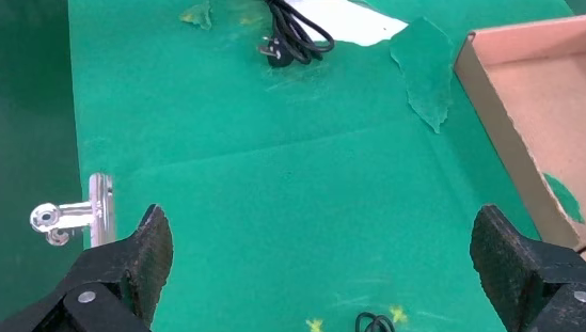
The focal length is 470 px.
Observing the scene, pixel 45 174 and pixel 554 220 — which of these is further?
pixel 45 174

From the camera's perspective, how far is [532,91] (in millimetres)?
497

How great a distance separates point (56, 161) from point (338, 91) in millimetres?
987

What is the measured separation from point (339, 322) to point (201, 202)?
15.7cm

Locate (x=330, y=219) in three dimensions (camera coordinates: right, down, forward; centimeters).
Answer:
(3.3, 4.7, 40.8)

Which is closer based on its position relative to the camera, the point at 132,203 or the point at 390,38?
the point at 132,203

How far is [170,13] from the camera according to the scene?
533 millimetres

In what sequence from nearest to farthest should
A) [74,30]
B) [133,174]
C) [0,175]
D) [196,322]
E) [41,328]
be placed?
[41,328] → [196,322] → [133,174] → [74,30] → [0,175]

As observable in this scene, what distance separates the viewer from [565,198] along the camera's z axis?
43.1 cm

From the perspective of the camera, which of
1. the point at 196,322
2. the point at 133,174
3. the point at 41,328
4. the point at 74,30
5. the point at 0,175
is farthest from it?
the point at 0,175

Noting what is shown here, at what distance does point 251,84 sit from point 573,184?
1.073 ft

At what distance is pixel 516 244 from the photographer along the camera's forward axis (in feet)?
0.396

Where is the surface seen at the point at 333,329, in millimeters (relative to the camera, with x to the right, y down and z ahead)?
(32, 128, 358)

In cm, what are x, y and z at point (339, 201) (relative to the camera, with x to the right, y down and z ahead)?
(4.2, 3.2, 41.8)

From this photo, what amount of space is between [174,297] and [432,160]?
0.266 m

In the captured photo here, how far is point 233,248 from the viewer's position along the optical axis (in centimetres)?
38.8

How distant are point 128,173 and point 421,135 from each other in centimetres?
28.1

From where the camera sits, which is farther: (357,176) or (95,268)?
(357,176)

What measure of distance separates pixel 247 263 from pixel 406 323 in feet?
0.447

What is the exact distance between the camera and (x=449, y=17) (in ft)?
1.822

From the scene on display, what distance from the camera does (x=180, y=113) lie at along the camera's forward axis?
1.506 feet

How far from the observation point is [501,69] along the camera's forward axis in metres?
0.511

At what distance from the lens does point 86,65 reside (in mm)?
485
